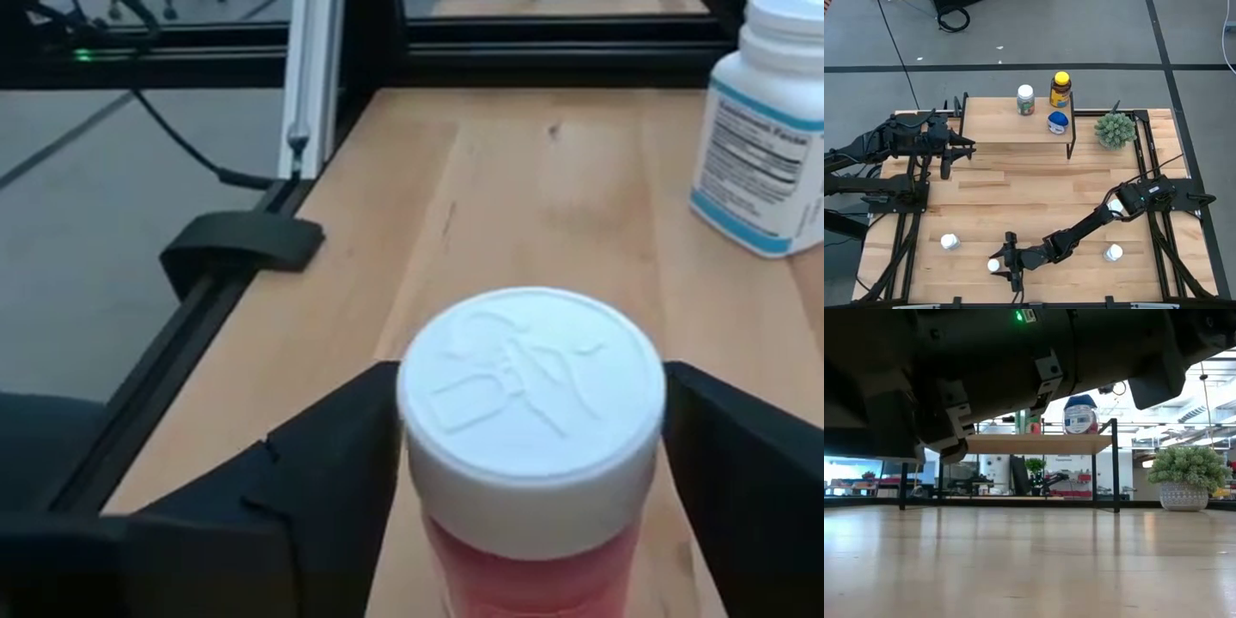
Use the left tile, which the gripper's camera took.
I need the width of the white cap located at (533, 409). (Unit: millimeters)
35 millimeters wide.
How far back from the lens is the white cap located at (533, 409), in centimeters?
Estimated at 8.1 centimeters.
